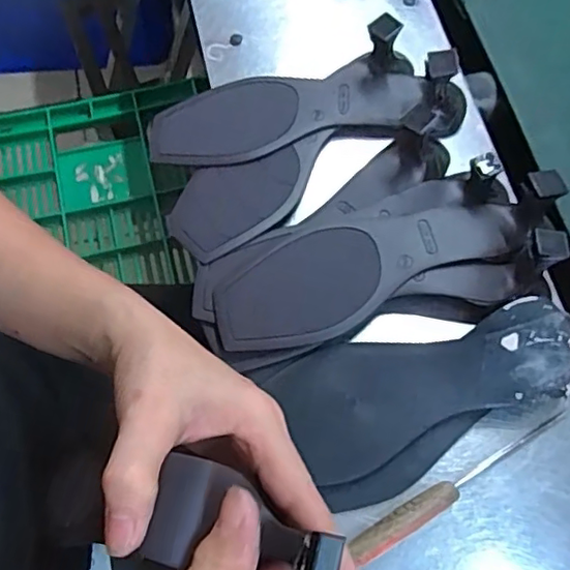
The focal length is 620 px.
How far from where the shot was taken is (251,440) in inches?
10.57

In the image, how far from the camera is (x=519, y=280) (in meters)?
0.423

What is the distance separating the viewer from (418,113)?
43.8 cm

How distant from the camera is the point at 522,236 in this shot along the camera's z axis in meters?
0.429

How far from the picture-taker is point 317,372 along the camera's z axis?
394 millimetres

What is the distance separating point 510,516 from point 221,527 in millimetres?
218

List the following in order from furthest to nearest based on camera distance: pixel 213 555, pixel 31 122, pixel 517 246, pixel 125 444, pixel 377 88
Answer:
pixel 31 122
pixel 377 88
pixel 517 246
pixel 125 444
pixel 213 555

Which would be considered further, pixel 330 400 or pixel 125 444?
pixel 330 400

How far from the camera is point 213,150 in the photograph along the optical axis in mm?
477

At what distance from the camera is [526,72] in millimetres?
553

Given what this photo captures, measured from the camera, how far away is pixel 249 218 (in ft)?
1.453

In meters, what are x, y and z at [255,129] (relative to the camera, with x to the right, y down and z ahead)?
(-0.024, -0.117, 0.484)

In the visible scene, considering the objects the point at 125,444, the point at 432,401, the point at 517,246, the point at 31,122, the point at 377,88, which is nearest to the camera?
the point at 125,444

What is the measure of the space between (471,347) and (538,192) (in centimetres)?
10.4

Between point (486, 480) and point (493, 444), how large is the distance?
23 millimetres

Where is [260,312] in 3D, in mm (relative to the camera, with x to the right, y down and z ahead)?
(-17, 19, 410)

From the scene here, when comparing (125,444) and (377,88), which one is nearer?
(125,444)

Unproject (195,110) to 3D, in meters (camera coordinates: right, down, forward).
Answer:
(-0.073, -0.138, 0.501)

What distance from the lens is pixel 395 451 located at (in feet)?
1.231

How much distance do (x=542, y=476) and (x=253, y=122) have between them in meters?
0.320

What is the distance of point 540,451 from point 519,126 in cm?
26.6

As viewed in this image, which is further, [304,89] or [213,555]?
[304,89]

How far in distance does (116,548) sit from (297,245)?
9.90 inches
